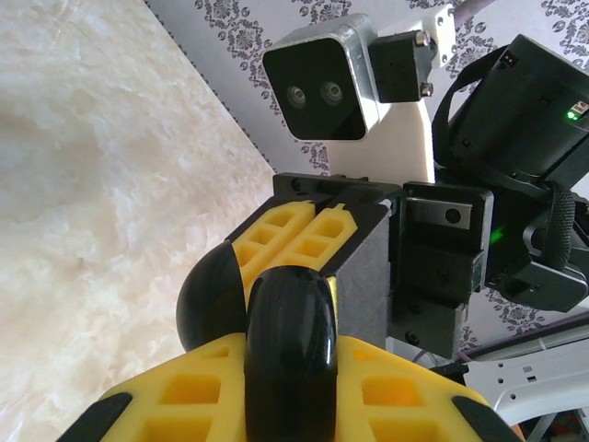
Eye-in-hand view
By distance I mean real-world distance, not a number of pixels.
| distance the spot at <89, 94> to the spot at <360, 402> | 41.2 centimeters |
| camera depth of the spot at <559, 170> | 18.3 centimeters |
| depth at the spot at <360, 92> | 13.1 centimeters |
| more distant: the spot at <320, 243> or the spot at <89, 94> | The spot at <89, 94> |
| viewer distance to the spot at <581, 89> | 15.2 centimeters |
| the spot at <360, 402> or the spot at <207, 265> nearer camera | The spot at <360, 402> |
